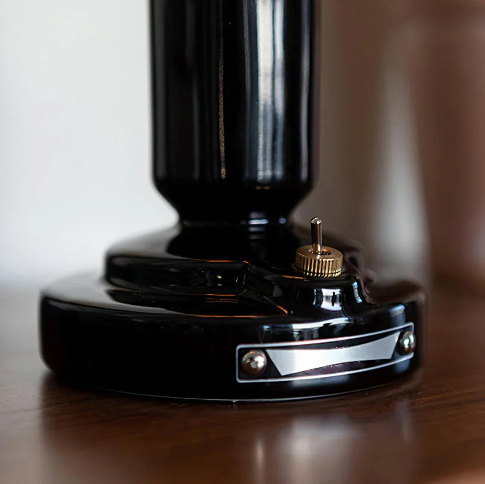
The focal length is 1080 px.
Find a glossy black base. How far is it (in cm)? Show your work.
Location: (220, 316)
Endpoints: (40, 319), (421, 314)
Size in pixels = √((421 − 40)² + (319 − 314)²) = 381 px
Actual size ≈ 14.9 cm
Distance from the camera = focal length × actual size ÷ size in pixels = 1080 × 14.9 ÷ 381 = 42.2 cm
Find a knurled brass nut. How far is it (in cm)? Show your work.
Location: (319, 261)
Endpoints: (294, 259), (341, 264)
Size in pixels = √((341 − 294)² + (264 − 259)²) = 47 px
Actual size ≈ 1.8 cm
Distance from the camera = focal length × actual size ÷ size in pixels = 1080 × 1.8 ÷ 47 = 41.4 cm
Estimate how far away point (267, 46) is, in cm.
45.3
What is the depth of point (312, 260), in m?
0.42
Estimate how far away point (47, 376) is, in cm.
45.8
